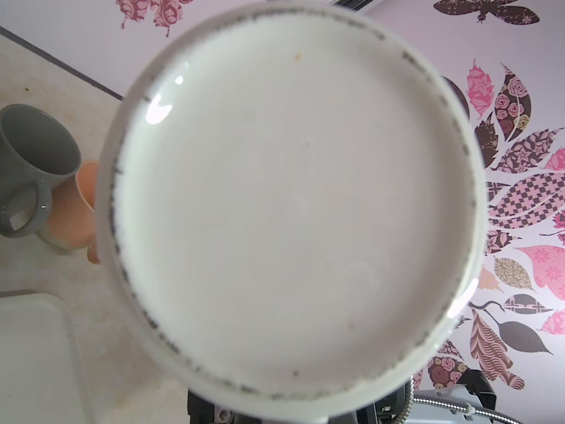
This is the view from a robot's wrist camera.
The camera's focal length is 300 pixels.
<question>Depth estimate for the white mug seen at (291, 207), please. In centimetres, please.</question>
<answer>5.9 centimetres</answer>
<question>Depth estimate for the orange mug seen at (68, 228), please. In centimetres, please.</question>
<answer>37.6 centimetres</answer>
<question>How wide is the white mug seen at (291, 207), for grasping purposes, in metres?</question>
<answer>0.074 metres</answer>
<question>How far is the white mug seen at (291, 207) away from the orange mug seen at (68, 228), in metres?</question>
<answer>0.420 metres</answer>
